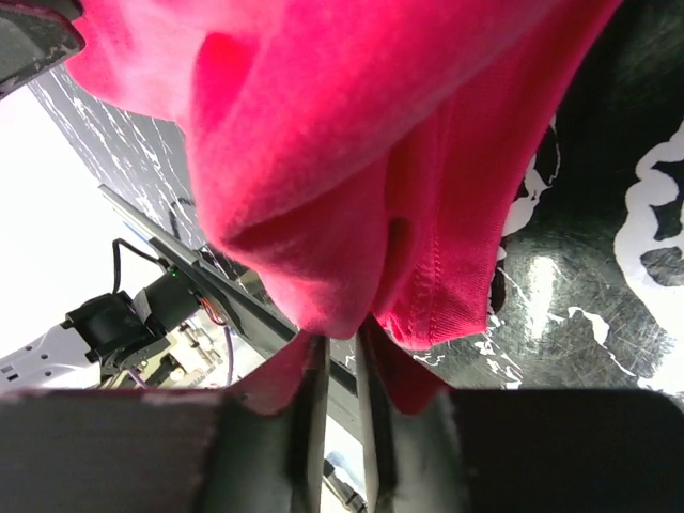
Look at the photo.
**Depth reading at point <273, 215>? [cm] A rough figure will do. Digits only.**
8

**If you measured from the camera, would point <192, 214> or point <241, 344> be closer?**
point <192, 214>

**Taking point <372, 323> as the closer one, how much farther is point <255, 337>? [cm] A rough figure will do. Digits only.**
35

**So how much further back is point <95, 90> than point <651, 128>, then? [cm] A rough figure will do. Digits only.**
11

